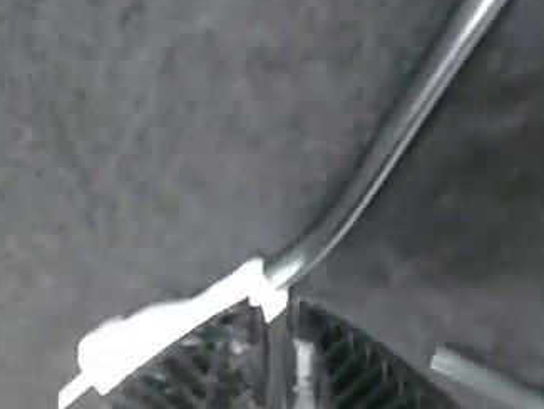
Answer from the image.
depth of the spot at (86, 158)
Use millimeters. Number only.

126

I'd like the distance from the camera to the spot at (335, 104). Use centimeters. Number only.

11.2

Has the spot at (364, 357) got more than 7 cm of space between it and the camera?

Yes

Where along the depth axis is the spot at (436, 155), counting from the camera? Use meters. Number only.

0.115

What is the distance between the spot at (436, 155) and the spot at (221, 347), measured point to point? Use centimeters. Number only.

4.5

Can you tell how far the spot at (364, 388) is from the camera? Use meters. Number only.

0.109

